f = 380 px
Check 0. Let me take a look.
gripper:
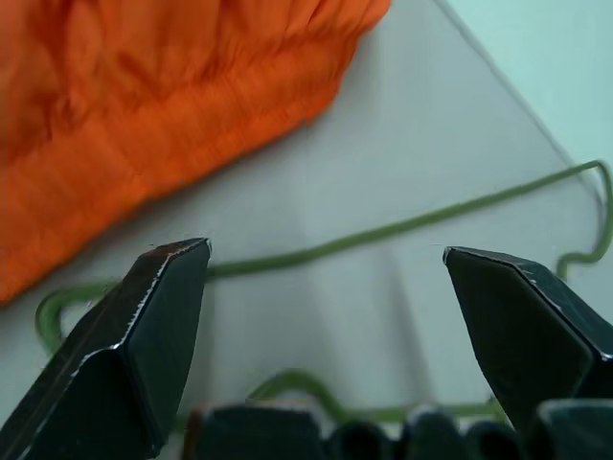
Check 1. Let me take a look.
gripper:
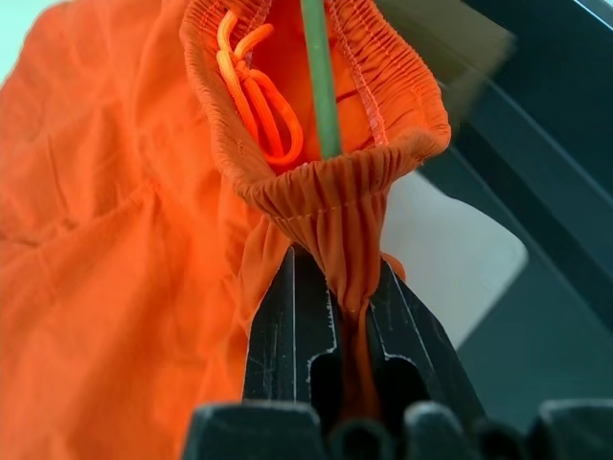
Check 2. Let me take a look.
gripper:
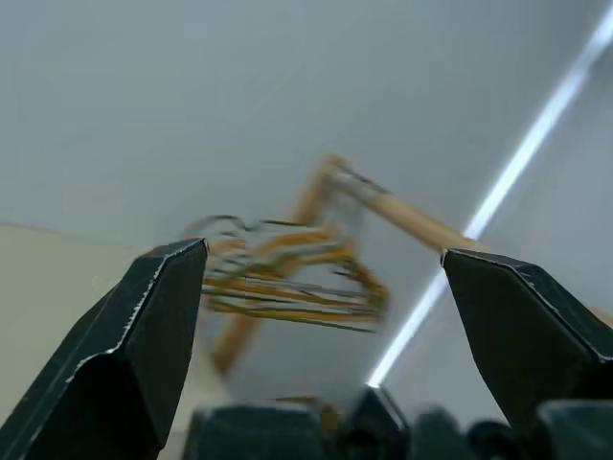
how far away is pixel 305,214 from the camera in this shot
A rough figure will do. 53 centimetres.
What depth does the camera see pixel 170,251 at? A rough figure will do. 8 centimetres.
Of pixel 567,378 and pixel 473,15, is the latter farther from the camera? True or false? True.
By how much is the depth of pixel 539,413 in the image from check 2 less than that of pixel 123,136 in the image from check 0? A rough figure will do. 5 centimetres.
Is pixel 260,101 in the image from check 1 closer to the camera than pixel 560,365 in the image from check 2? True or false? False.
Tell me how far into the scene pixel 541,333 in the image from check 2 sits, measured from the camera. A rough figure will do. 7 centimetres.
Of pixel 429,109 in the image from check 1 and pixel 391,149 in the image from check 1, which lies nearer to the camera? Pixel 391,149 in the image from check 1.
